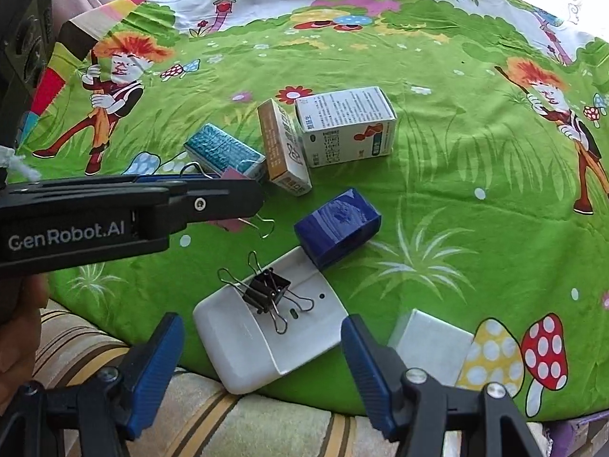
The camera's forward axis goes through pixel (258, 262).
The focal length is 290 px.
Relative to the camera, what is the 3D location of the black binder clip? Give three values in meters along the axes x right, y down, z forward.
(0.005, 0.030, 0.162)

